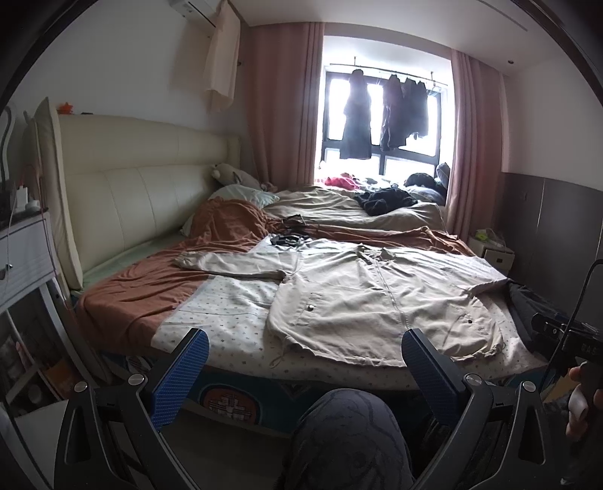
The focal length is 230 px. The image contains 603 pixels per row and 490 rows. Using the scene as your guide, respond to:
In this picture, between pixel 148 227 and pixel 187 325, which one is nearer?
pixel 187 325

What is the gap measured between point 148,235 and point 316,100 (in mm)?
1591

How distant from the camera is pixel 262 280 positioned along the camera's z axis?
2.171 ft

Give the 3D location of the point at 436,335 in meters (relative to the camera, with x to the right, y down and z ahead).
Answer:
(0.308, 0.172, 0.446)

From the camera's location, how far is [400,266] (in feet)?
2.910

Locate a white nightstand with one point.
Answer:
[23, 256]

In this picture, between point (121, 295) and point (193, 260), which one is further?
point (193, 260)

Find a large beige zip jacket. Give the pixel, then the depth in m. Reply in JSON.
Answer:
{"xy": [377, 298], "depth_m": 0.618}

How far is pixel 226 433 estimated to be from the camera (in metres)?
0.502

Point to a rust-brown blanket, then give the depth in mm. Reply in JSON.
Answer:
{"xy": [158, 283], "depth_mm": 557}

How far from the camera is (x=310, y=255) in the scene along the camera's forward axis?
93.9 centimetres

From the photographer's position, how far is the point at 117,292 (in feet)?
1.523

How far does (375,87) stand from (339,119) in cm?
63.9

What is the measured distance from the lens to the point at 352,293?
0.651m

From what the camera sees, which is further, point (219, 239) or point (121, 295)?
point (219, 239)

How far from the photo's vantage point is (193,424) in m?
0.507

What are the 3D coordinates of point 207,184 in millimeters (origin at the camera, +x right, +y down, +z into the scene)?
(-616, -495, 1345)

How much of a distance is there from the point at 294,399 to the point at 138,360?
1.224 feet

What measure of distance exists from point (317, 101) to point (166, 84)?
118.0cm

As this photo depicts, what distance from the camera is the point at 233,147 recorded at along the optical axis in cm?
173.6
